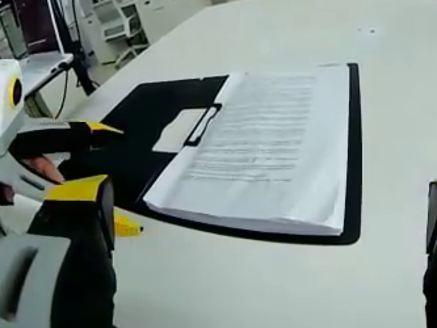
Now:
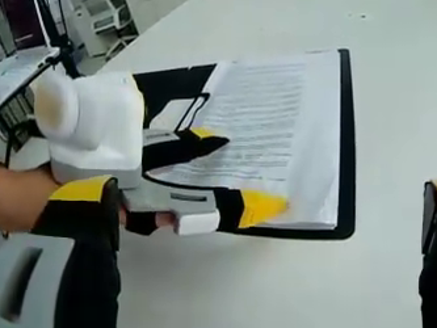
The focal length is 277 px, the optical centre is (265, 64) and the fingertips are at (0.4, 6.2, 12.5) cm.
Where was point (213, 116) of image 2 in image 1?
[224, 124]
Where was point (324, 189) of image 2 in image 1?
[331, 196]
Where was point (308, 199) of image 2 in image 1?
[315, 202]
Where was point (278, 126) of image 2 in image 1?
[287, 134]
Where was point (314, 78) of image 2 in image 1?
[323, 89]
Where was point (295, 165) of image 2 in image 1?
[303, 168]
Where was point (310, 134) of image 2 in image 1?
[318, 141]
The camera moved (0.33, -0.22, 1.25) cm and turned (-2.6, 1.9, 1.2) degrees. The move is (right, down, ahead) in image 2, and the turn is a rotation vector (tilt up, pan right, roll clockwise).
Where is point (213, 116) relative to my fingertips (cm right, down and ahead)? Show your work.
Match in image 1: (224, 124)
Lens distortion: small
Without the rotation = (224, 124) rotated by (2.6, -1.9, -1.2) degrees = (216, 112)
Shift in y = 112 - 116 = -4 px, too small to triangulate
Depth by eye: about 36.1 cm
Right of the camera: about -7.0 cm
Down from the camera: about 6.9 cm
Offset = (right, down, depth) - fingertips = (-7.0, 6.9, 36.1) - (0.4, 6.2, 12.5) = (-7.4, 0.7, 23.6) cm
Would closing now pinch that exact spot? no
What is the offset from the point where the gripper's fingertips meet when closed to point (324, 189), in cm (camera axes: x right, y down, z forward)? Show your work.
Match in image 1: (331, 196)
Lens distortion: too large to triangulate
Depth by eye: about 22.0 cm
Right of the camera: about 5.1 cm
Down from the camera: about 10.9 cm
Offset = (right, down, depth) - fingertips = (5.1, 10.9, 22.0) - (0.4, 6.2, 12.5) = (4.7, 4.7, 9.5) cm
Would closing now pinch that exact spot? no
